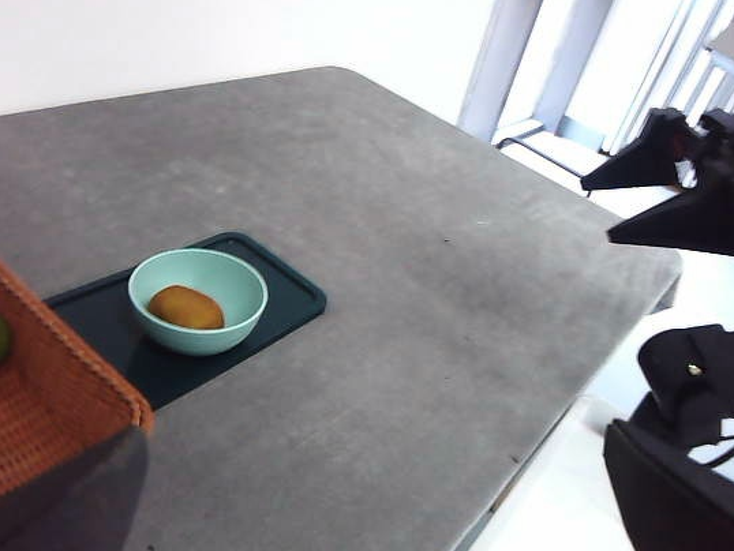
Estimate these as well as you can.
Camera distance of the golden oval fruit at (187, 308)? Use a full sentence. Answer: The golden oval fruit at (187, 308) is at a depth of 0.551 m.
Camera distance of the surface at (254, 315)? Tell me briefly. Answer: The surface at (254, 315) is at a depth of 0.553 m.
Camera distance of the surface at (444, 75)? Tell me briefly. Answer: The surface at (444, 75) is at a depth of 1.702 m.
